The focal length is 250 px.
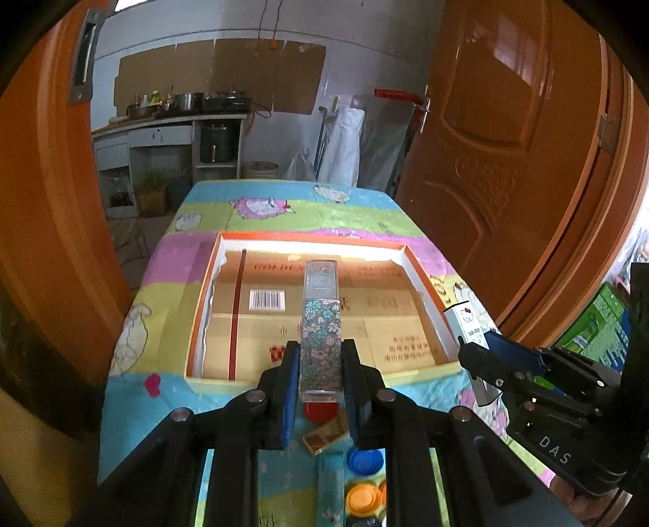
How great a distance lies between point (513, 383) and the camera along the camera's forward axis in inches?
3.84

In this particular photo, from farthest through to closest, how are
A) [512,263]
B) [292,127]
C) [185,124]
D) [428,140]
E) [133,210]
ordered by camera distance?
[292,127]
[133,210]
[185,124]
[428,140]
[512,263]

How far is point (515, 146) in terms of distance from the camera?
0.46m

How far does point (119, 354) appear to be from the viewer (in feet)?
0.63

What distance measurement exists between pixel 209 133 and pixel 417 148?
130.0 centimetres

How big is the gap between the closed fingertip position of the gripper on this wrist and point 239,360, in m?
0.14

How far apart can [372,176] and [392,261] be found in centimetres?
133.7

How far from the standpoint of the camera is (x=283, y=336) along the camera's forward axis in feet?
0.86

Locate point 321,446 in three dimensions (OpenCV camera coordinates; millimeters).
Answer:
(0, 133, 172)

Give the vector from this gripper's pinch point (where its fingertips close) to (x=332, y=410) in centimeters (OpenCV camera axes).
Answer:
(1.0, 7.8, 7.3)

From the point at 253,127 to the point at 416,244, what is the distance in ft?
5.89

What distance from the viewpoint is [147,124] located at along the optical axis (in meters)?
1.03

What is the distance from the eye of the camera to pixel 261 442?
6.6 centimetres

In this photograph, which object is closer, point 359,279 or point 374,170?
point 359,279

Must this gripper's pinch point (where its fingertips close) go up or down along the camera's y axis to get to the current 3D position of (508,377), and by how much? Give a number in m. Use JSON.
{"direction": "down", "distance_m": 0.019}

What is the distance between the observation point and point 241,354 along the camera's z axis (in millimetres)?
236

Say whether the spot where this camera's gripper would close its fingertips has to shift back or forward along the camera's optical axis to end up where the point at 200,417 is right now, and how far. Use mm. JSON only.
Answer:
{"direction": "back", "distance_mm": 61}

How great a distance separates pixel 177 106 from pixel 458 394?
1922mm

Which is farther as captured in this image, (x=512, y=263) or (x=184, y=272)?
(x=512, y=263)

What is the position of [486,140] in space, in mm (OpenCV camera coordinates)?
(521, -456, 564)

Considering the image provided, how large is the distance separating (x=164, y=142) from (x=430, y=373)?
1.79 metres

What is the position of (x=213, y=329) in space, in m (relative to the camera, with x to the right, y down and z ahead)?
(-0.117, 0.049, 0.248)

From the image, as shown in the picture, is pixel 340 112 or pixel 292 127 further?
pixel 292 127

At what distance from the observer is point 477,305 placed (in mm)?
374

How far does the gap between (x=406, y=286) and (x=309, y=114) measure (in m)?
1.97

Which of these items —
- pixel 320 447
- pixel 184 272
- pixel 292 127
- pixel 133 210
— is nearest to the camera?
pixel 320 447

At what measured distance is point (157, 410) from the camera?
0.17 meters
